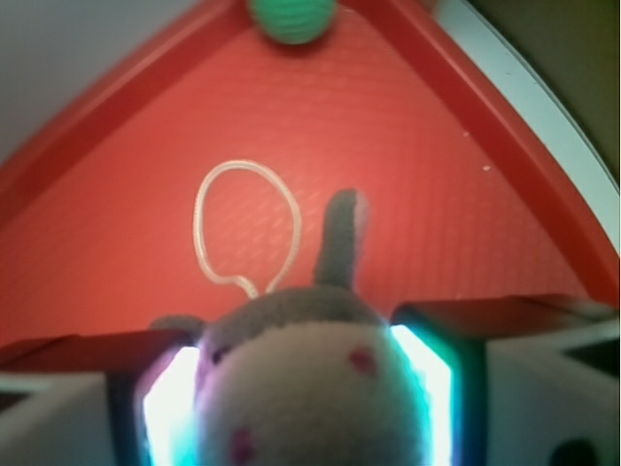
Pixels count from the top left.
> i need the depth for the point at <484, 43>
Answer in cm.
17.2 cm
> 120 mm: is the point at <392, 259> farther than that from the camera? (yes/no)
yes
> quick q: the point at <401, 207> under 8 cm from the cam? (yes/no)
no
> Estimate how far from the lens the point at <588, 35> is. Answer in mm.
131 mm
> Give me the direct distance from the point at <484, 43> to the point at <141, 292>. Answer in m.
0.237 m
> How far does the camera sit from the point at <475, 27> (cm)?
17.3 cm
